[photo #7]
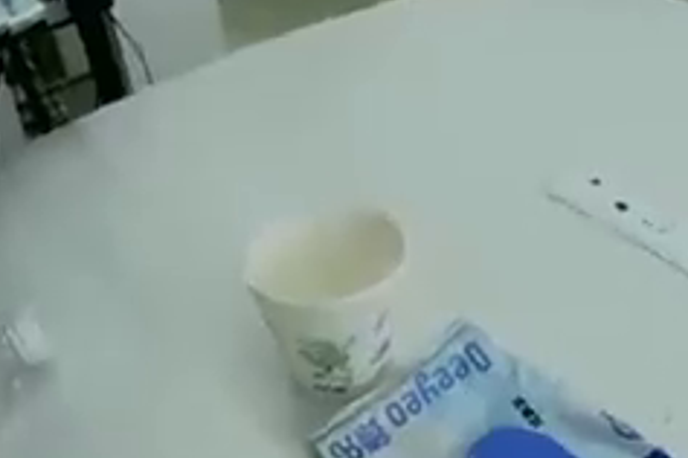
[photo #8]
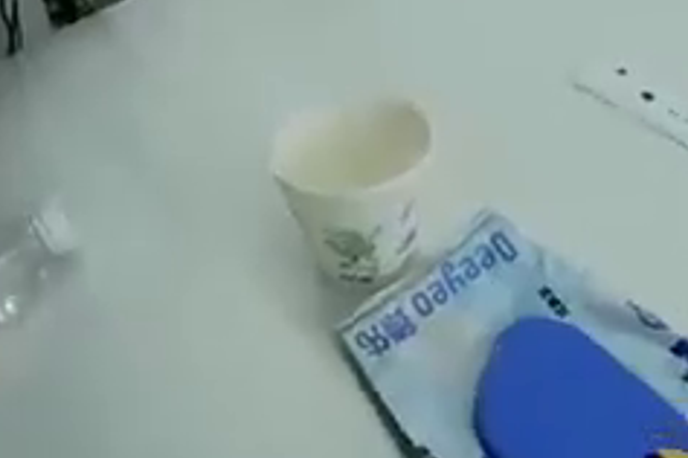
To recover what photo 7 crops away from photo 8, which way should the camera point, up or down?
down
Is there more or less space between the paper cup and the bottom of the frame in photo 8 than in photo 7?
more
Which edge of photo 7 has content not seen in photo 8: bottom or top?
top
